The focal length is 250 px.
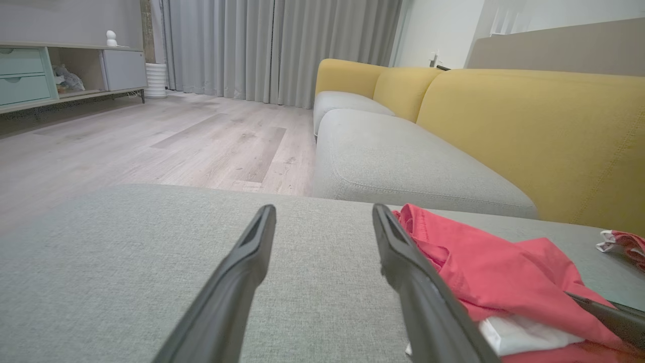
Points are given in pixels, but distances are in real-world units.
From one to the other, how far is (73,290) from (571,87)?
3.472 ft

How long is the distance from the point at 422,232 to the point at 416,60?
106.23 inches

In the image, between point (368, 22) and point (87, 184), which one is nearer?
point (87, 184)

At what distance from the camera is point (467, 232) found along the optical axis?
0.780ft

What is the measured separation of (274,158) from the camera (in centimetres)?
155.3

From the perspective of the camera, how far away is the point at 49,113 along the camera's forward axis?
5.632 feet

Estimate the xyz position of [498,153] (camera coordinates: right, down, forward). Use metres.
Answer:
(0.612, -0.136, 0.841)

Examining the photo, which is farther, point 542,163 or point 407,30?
point 407,30

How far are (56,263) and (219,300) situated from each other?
0.259 metres

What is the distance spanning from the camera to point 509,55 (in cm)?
124.8

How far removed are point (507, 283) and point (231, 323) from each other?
8.44 inches

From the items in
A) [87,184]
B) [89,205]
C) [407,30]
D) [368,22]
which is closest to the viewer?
[89,205]

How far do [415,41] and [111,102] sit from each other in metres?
3.025

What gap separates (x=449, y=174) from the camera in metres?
0.628

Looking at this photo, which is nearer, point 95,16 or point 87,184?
point 87,184

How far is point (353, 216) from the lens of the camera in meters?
0.350

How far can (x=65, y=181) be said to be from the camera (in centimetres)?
97.5

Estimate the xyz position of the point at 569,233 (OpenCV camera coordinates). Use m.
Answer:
(0.423, 0.070, 0.404)

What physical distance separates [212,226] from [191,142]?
1.532m

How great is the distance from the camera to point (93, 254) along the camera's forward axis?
0.729 ft

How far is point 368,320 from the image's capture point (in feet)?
0.632

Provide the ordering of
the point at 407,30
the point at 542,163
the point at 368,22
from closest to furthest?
1. the point at 542,163
2. the point at 407,30
3. the point at 368,22

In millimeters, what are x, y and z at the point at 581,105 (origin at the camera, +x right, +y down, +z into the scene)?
(665, -223, 597)
